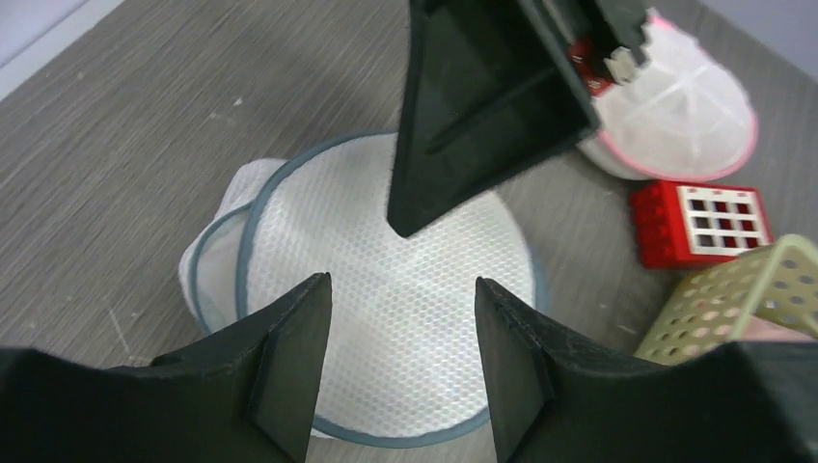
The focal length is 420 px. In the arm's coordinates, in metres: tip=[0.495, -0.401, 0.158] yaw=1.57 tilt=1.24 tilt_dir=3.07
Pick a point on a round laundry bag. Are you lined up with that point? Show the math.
Round laundry bag: pixel (299, 226)
Where the gripper would land, going straight down: (375, 316)
Error right in the image ≈ -0.041 m
Error up in the image ≈ 0.039 m
Image right, in the arm's axes = (cos(yaw), sin(yaw)) = (cos(1.57), sin(1.57)) = (0.001, 1.000)
Image up, in the arm's axes = (-sin(yaw), cos(yaw)) = (-1.000, 0.001)
Move = error right × image right + error up × image up = -0.041 × (0.001, 1.000) + 0.039 × (-1.000, 0.001) = (-0.039, -0.041) m
Goal = tip + move = (0.495, -0.401) + (-0.039, -0.041) = (0.456, -0.442) m
Length of the move = √((-0.039)² + (-0.041)²) = 0.057 m
Lined up (within 0.02 m)? 0.057 ≥ 0.02, so no
